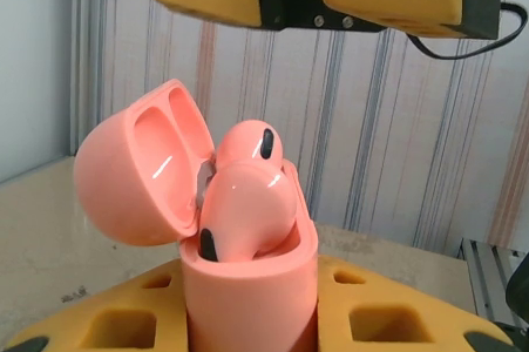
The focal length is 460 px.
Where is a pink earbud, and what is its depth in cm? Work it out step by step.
Pixel: (248, 215)
Edge pixels: (207, 191), (294, 191)
Size in the image = 294 - 207 = 87 px
Real size ~ 1.4 cm
Depth = focal length * real size / size in the image = 460 * 1.4 / 87 = 7.4 cm
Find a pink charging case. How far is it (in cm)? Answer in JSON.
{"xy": [250, 309], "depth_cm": 6.3}
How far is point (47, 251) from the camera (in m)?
0.584
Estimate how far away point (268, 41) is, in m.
0.782
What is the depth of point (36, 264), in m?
0.555
